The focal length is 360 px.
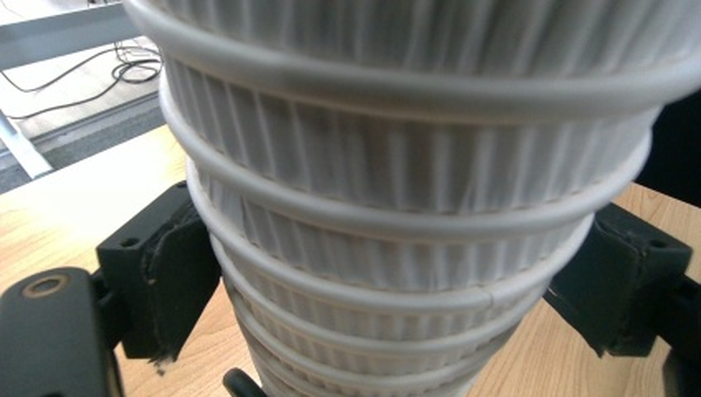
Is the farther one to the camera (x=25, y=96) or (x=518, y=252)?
(x=25, y=96)

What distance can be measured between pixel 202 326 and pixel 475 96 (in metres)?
0.27

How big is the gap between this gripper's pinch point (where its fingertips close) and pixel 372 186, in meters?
0.07

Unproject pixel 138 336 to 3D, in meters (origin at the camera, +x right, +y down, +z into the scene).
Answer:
(-0.042, 0.027, 0.071)

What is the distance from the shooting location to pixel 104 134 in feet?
5.08

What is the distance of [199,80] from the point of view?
0.04 meters

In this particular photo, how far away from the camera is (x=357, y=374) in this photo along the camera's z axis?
0.07 metres

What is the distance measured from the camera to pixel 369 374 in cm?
6.9

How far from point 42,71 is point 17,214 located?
85.90 inches

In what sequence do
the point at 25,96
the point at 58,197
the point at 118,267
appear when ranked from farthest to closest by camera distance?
the point at 25,96 → the point at 58,197 → the point at 118,267

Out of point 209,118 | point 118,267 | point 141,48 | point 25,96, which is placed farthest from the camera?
point 141,48

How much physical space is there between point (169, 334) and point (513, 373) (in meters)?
0.24

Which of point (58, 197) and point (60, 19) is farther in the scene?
point (60, 19)

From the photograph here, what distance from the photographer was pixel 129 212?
13.22 inches

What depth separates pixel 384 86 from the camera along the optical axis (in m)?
0.03

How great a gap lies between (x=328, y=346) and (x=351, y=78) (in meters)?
0.05

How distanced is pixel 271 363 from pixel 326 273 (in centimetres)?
4.0

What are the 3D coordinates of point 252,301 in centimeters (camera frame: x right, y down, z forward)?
(-1.8, 1.8, 6.4)

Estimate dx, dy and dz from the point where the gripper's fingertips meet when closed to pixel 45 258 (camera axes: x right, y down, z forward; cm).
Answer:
(-26.2, 4.8, 18.2)

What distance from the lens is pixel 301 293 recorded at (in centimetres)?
5.4

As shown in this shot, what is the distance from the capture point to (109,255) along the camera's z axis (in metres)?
0.07

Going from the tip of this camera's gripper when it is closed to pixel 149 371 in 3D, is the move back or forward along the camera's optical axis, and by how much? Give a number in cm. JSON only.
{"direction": "forward", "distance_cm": 12.3}

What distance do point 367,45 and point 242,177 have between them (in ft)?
0.07

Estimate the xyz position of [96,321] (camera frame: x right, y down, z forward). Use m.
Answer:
(-0.041, 0.020, 0.057)

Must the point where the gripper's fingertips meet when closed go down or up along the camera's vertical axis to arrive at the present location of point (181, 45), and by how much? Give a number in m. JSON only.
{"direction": "up", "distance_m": 0.018}

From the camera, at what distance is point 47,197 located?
0.34 m

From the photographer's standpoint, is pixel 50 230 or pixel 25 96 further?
pixel 25 96
